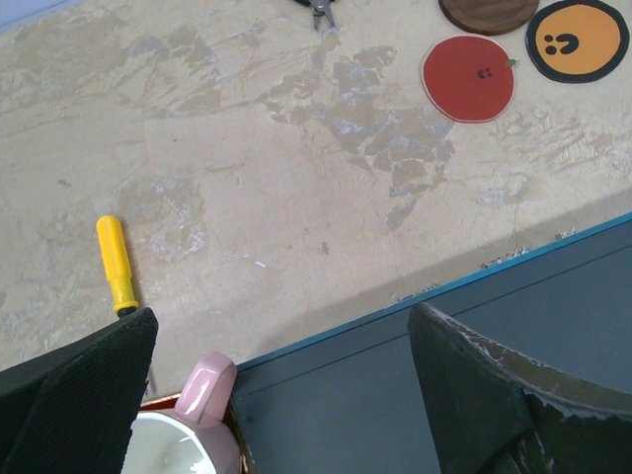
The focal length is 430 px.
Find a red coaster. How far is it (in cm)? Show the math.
Position in the image: (465, 69)
Opposite edges: (422, 79), (513, 79)
Size in pixels = 513 − 422 = 91 px
Physical size ≈ 7.9 cm
Distance = focal length × physical size / size in pixels = 430 × 7.9 / 91 = 37.3 cm
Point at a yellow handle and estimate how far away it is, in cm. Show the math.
Position in the image: (111, 232)
Opposite edges: (106, 215), (125, 307)
Size in pixels = √((125 − 106)² + (307 − 215)²) = 94 px
Physical size ≈ 7.8 cm
Distance = focal length × physical size / size in pixels = 430 × 7.8 / 94 = 35.7 cm
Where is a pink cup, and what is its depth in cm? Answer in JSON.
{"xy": [163, 449], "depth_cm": 23.6}
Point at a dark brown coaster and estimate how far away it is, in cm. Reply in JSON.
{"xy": [494, 24], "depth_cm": 37.6}
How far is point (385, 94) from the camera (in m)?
0.37
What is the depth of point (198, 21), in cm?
40.7
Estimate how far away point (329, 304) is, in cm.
32.8
